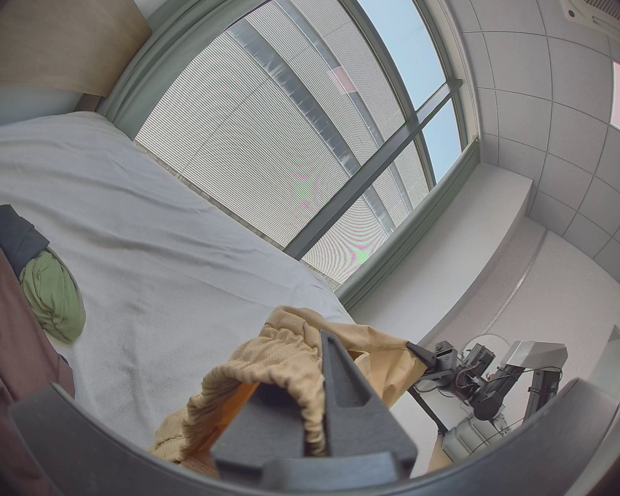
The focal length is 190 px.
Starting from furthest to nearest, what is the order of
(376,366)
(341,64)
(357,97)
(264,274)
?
(357,97) > (341,64) > (264,274) > (376,366)

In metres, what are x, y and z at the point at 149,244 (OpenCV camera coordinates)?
(-0.408, -0.002, 0.396)

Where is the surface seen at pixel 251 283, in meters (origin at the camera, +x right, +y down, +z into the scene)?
(-0.219, 0.133, 0.692)

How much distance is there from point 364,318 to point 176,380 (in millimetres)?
2098

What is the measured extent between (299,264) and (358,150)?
3.442ft

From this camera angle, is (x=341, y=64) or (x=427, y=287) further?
(x=427, y=287)

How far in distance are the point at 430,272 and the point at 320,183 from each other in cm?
152.5

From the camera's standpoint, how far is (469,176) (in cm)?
195.3

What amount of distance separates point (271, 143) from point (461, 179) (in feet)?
7.51

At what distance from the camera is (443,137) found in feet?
5.61

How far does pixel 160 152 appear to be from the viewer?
0.82 m

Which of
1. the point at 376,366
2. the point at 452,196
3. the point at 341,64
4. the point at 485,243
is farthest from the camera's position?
the point at 452,196

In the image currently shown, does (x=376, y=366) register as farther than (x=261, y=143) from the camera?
No

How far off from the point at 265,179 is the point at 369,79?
1.12m

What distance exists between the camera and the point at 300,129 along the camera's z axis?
1.14m

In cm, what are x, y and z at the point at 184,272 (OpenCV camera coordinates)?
(-33.0, 6.9, 44.9)

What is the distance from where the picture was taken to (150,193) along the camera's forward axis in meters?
0.54

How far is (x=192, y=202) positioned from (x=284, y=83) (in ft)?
2.97

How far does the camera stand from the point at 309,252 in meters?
1.61

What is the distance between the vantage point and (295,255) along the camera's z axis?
1.53 metres

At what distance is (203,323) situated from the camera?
382 millimetres

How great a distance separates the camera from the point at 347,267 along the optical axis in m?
1.94

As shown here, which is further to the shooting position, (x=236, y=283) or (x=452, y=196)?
(x=452, y=196)
